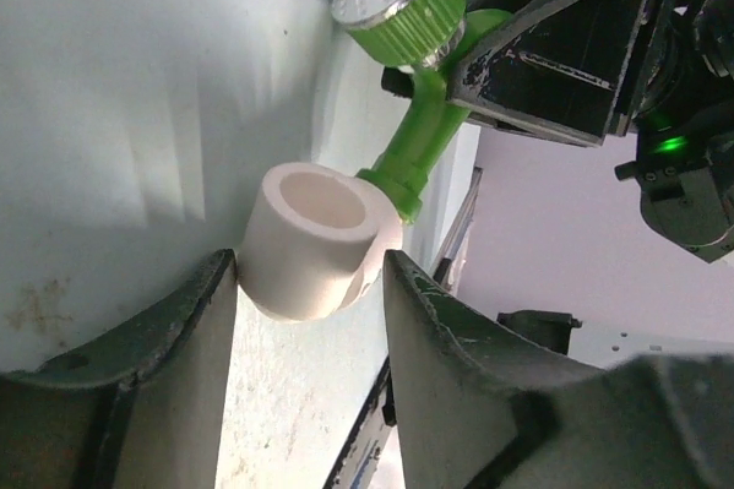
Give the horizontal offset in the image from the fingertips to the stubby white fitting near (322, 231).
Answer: Roughly 0.1in to the right.
